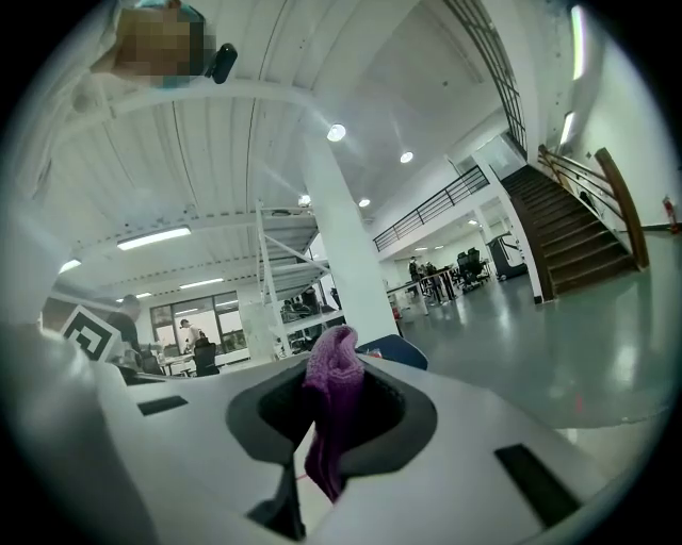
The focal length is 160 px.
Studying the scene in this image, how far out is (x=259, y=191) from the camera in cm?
193.8

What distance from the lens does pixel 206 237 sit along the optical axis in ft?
8.092

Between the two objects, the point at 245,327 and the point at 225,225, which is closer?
the point at 225,225

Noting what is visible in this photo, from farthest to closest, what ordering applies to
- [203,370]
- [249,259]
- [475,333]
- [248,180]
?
[249,259] > [203,370] > [248,180] > [475,333]

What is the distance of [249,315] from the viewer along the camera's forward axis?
4.348 m

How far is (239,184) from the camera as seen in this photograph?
1.705 meters

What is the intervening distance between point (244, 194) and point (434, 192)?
6.346 meters

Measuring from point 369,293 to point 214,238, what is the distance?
3.123m

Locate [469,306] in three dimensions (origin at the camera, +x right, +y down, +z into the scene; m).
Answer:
(2.361, 0.523, 2.401)

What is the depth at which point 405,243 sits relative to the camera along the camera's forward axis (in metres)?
6.536

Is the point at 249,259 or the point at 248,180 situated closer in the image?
the point at 248,180

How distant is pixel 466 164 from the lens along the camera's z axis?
434.7 cm

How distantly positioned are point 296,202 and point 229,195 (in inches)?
39.97

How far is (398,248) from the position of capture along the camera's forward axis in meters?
6.870

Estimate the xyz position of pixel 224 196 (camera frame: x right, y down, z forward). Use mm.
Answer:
(-1527, -1087, 1771)

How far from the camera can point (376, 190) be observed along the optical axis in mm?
6347

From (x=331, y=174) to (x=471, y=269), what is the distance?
4.742 m

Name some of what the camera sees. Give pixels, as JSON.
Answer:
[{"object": "cloth", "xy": [336, 366]}, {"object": "stairs", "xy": [565, 230]}]
